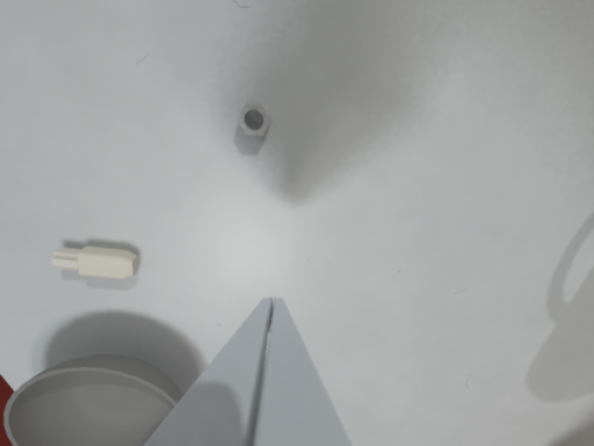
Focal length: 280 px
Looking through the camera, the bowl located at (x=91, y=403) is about 225 millimeters away.
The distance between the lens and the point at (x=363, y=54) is 154 millimeters.
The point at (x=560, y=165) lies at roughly 183 millimeters from the camera.
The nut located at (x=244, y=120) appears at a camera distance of 154 millimeters.
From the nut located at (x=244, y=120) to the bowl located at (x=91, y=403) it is 253 millimeters.
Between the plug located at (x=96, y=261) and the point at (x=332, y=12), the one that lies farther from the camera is the plug located at (x=96, y=261).
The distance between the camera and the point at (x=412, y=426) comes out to 266 millimeters.
